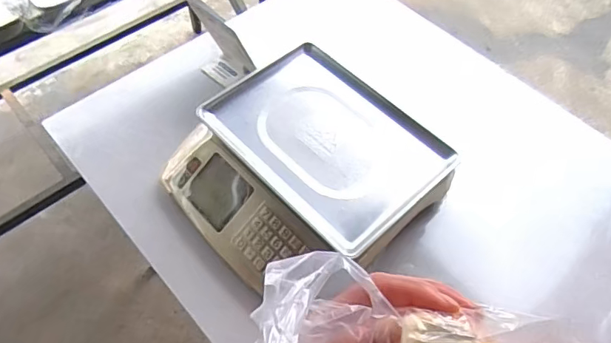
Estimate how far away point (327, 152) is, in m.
0.682
